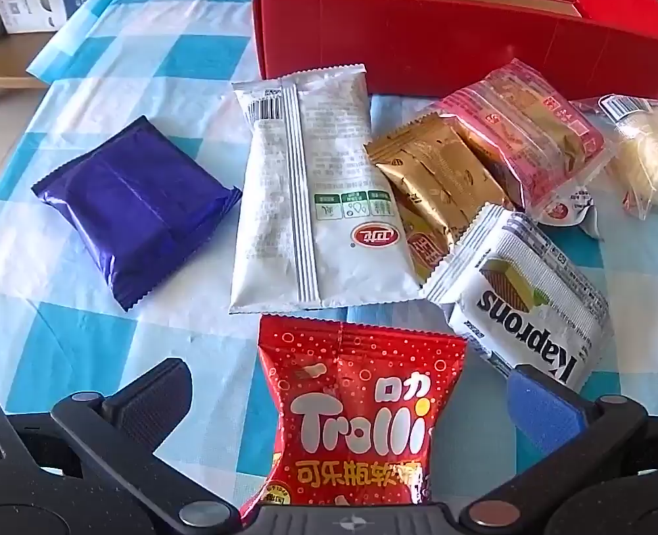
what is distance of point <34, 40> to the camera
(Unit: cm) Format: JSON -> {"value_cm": 59.1}
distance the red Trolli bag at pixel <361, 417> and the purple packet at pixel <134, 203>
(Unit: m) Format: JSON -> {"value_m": 0.145}
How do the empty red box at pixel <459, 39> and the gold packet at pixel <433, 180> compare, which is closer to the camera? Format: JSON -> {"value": "gold packet"}
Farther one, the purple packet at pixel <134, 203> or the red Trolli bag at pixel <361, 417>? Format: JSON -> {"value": "purple packet"}
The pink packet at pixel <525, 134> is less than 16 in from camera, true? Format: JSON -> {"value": true}
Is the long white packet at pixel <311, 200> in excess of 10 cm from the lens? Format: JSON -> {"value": true}
